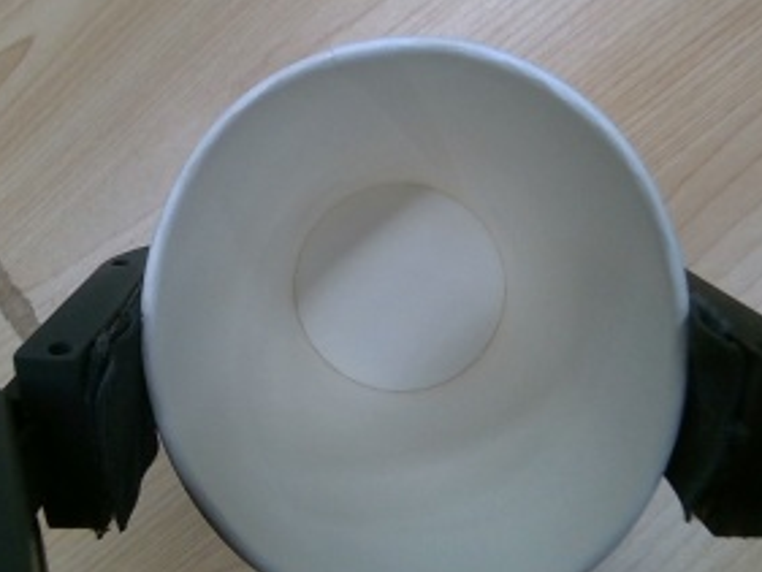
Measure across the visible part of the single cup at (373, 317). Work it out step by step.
Actual span ≈ 7.4 cm
Edges: (145, 317), (684, 317)
Span in the image = 684 − 145 = 539 px
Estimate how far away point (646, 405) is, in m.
0.08
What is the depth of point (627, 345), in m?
0.09
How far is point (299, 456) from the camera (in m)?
0.10
